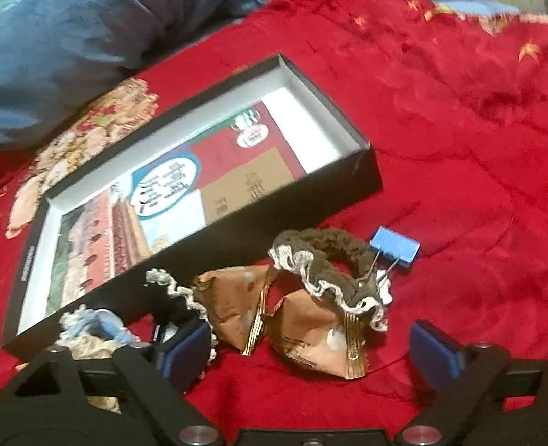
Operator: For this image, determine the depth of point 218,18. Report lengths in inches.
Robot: 28.9 inches
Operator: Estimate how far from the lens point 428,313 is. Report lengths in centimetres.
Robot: 17.4 centimetres
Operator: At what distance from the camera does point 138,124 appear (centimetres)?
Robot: 49.0 centimetres
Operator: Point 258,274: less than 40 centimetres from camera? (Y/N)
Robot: Y
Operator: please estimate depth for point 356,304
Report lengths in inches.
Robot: 6.4 inches
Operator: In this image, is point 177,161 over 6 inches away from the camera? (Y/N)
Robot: Y
